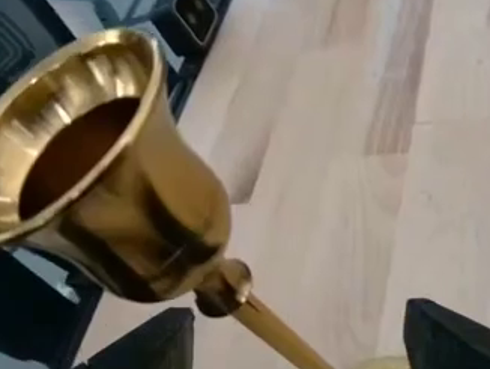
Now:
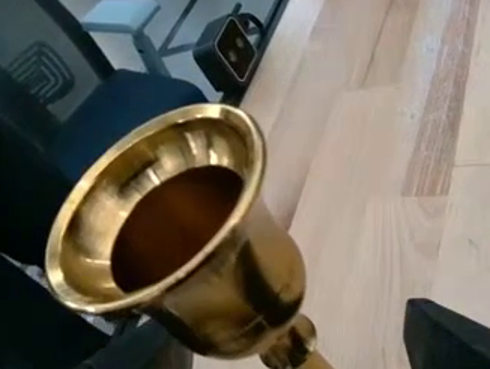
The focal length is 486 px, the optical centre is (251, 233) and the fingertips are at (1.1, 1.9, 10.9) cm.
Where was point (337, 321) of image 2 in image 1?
[300, 280]
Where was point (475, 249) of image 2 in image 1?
[435, 204]
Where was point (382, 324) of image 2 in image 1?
[345, 281]
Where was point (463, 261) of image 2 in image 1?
[424, 216]
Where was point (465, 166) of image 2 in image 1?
[425, 123]
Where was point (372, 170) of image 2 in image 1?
[334, 131]
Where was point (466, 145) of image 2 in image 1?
[426, 102]
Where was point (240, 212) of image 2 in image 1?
[135, 129]
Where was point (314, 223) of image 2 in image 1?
[278, 187]
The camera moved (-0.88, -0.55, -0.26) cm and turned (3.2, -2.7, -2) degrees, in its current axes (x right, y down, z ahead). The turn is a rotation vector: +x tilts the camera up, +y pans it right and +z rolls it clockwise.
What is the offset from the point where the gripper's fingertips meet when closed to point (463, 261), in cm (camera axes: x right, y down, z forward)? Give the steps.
Same point in image 1: (424, 216)
Lens distortion: small, but the shift is too small to rely on once the turn is undone
Depth by eye ≈ 24.6 cm
Right of the camera = (x - centre x) × depth / focal length = (463 - 251) × 24.6 / 486 = 10.7 cm
Down from the camera = (y - centre y) × depth / focal length = (261 - 233) × 24.6 / 486 = 1.4 cm
From the fingertips = (right, down, depth) - fingertips = (10.7, 1.4, 24.6) - (1.1, 1.9, 10.9) = (9.6, -0.5, 13.7) cm
Between the fingers? no
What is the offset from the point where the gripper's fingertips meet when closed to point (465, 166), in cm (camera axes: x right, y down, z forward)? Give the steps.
Same point in image 1: (425, 123)
Lens distortion: small, but the shift is too small to rely on once the turn is undone
Depth by eye ≈ 27.8 cm
Right of the camera = (x - centre x) × depth / focal length = (465 - 251) × 27.8 / 486 = 12.2 cm
Down from the camera = (y - centre y) × depth / focal length = (166 - 233) × 27.8 / 486 = -3.8 cm
From the fingertips = (right, down, depth) - fingertips = (12.2, -3.8, 27.8) - (1.1, 1.9, 10.9) = (11.1, -5.7, 16.9) cm
Between the fingers? no
